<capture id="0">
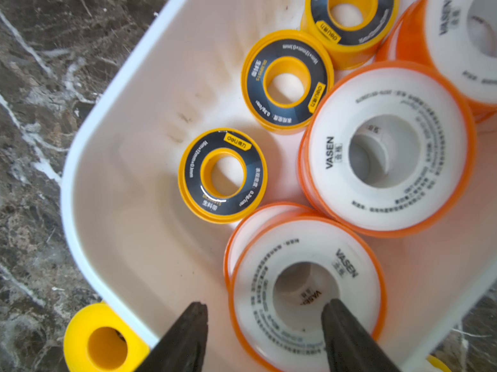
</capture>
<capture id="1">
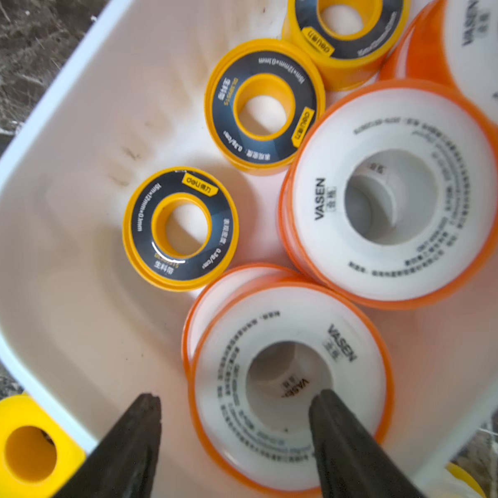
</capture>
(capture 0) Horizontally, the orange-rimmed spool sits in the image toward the right.
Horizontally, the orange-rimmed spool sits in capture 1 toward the right.
